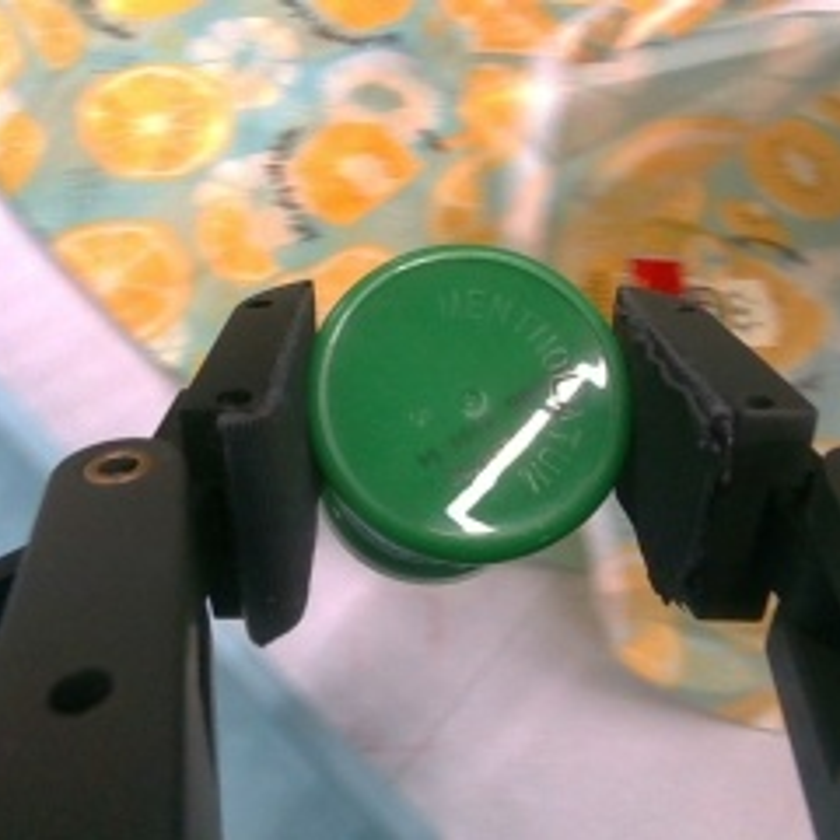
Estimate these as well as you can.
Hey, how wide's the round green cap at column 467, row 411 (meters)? 0.035 meters.
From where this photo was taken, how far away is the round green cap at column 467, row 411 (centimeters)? 8.5 centimeters.
